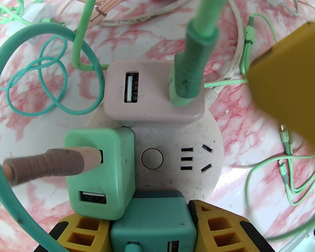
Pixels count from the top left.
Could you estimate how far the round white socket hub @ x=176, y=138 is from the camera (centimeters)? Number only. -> 10.5
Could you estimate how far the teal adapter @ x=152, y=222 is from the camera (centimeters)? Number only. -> 6.4
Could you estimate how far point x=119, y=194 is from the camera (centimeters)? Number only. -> 6.1
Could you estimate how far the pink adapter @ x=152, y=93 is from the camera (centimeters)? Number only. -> 7.2
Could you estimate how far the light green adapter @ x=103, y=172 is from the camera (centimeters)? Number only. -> 6.1
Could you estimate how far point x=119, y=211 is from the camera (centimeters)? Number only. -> 6.1
